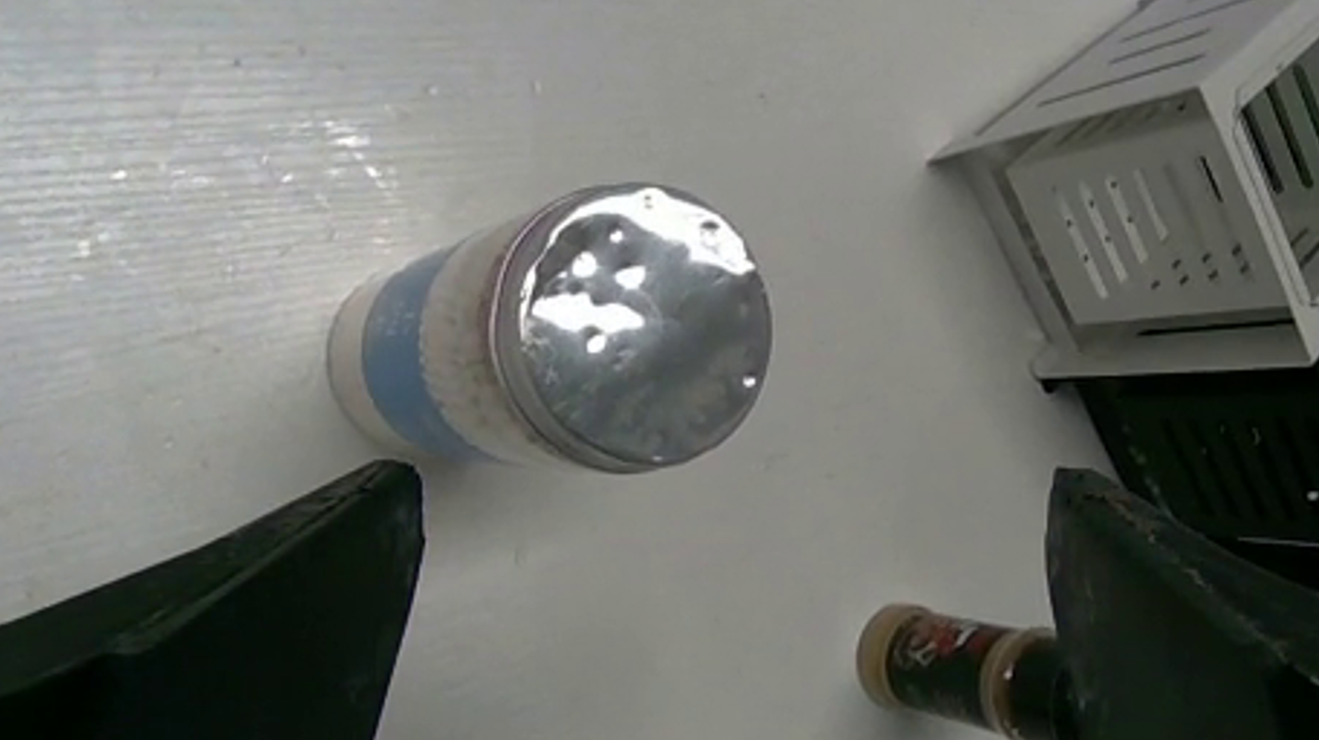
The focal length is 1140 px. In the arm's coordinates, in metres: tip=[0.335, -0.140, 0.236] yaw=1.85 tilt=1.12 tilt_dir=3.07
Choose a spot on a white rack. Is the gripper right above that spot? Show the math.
White rack: pixel (1210, 186)
Where the gripper would land: (320, 500)
Offset right in the picture: about 0.257 m
Offset up in the picture: about 0.107 m
Picture right, in the arm's axes = (cos(yaw), sin(yaw)) = (cos(1.85), sin(1.85)) = (-0.276, 0.961)
Picture up, in the arm's axes = (-sin(yaw), cos(yaw)) = (-0.961, -0.276)
Move = offset right * picture right + offset up * picture up = 0.257 * (-0.276, 0.961) + 0.107 * (-0.961, -0.276) = (-0.174, 0.217) m
New position = tip + move = (0.335, -0.140) + (-0.174, 0.217) = (0.161, 0.077) m
Length of the move = sqrt((-0.174)^2 + 0.217^2) = 0.278 m
Lined up (within 0.02 m)? 0.278 >= 0.02, so no
